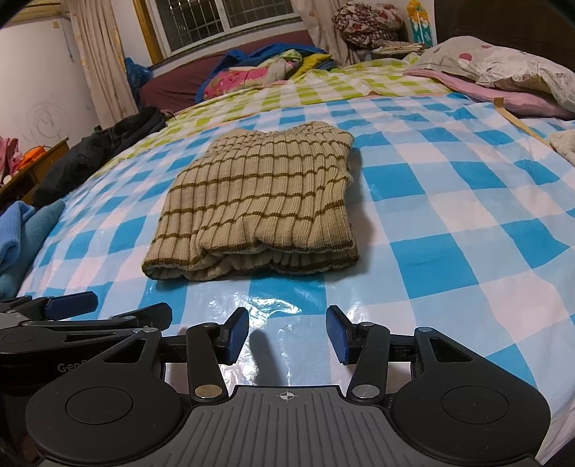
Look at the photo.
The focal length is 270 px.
How much farther pixel <310, 157> is than pixel <406, 286> from the camera: 0.060 metres.
How much farther pixel <483, 192> is than pixel <341, 266> from the camera: 0.031 metres.
How much farther pixel <273, 129> is than pixel <237, 264> from the camera: 0.292 metres.
Going straight from pixel <310, 157> to pixel <406, 286> covers 0.137 metres.
From the lens, pixel <103, 95> is about 1.692 metres away.
The real-world distance between pixel <273, 129> and pixel <103, 95> is approximately 2.332 metres.
